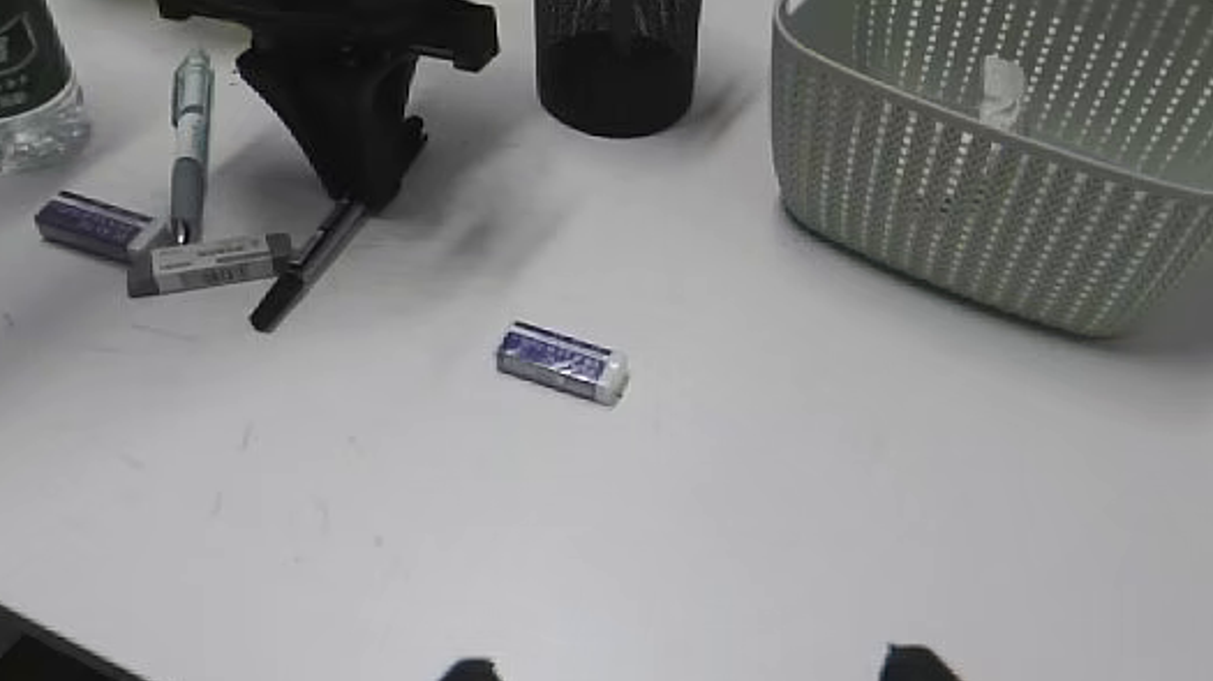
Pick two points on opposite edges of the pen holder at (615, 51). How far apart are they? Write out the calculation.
Real size ~ 7.2 cm
Edge pixels: (537, 65), (694, 65)
Apparent size = 694 - 537 = 157 px
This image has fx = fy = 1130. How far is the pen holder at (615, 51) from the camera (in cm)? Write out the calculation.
Distance from the camera = focal length * real size / apparent size = 1130 * 7.2 / 157 = 51.8 cm
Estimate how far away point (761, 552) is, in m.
0.398
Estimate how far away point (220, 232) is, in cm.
47.2
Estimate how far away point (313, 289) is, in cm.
45.6
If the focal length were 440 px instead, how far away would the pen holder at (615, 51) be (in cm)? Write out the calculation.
Distance from the camera = focal length * real size / apparent size = 440 * 7.2 / 157 = 20.2 cm
